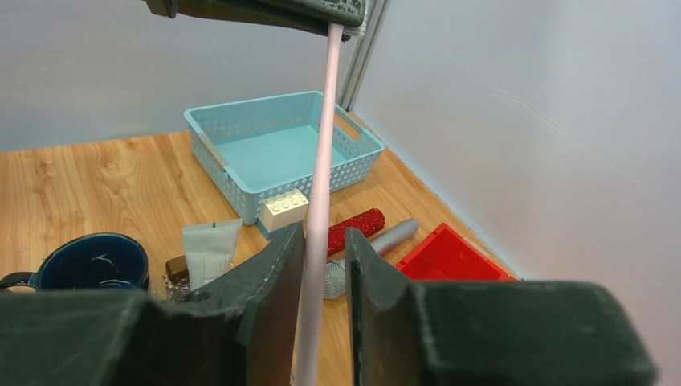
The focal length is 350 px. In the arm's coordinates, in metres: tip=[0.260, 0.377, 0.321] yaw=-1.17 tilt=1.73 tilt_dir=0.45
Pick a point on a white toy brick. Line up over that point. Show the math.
White toy brick: at (284, 207)
Going straight down, the gripper lands at: (323, 232)
Error right in the picture ~ -0.008 m
Error up in the picture ~ 0.258 m
Picture right, in the arm's axes = (cos(yaw), sin(yaw)) = (cos(-1.17), sin(-1.17)) = (0.390, -0.921)
Picture up, in the arm's axes = (-sin(yaw), cos(yaw)) = (0.921, 0.390)
Move = error right * picture right + error up * picture up = -0.008 * (0.390, -0.921) + 0.258 * (0.921, 0.390) = (0.234, 0.108) m
Target = tip + move = (0.260, 0.377) + (0.234, 0.108) = (0.494, 0.485) m
Distance to move = sqrt(0.234**2 + 0.108**2) = 0.258 m
Lined up to begin with (within 0.02 m)? 0.258 >= 0.02, so no
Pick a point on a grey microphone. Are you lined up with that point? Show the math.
Grey microphone: at (401, 232)
Going straight down, the gripper lands at: (323, 232)
Error right in the picture ~ 0.188 m
Error up in the picture ~ 0.287 m
Picture right, in the arm's axes = (cos(yaw), sin(yaw)) = (cos(-1.17), sin(-1.17)) = (0.390, -0.921)
Picture up, in the arm's axes = (-sin(yaw), cos(yaw)) = (0.921, 0.390)
Move = error right * picture right + error up * picture up = 0.188 * (0.390, -0.921) + 0.287 * (0.921, 0.390) = (0.338, -0.061) m
Target = tip + move = (0.260, 0.377) + (0.338, -0.061) = (0.598, 0.316) m
Distance to move = sqrt(0.338**2 + (-0.061)**2) = 0.343 m
Lined up (within 0.02 m)? 0.343 >= 0.02, so no
